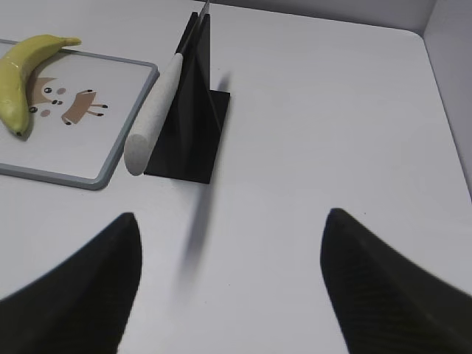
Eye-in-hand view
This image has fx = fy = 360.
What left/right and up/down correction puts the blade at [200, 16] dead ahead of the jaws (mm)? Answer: 30 mm to the left, then 55 mm up
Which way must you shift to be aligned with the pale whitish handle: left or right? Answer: left
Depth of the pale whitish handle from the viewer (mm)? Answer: 263 mm
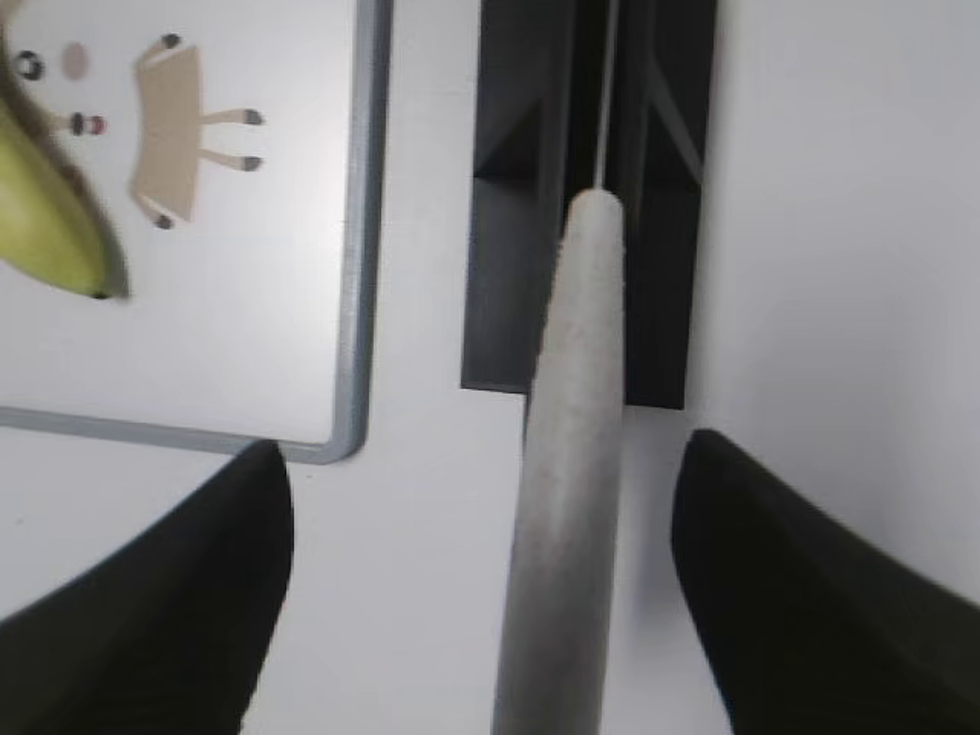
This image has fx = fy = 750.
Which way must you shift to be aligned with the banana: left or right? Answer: left
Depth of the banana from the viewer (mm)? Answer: 249 mm
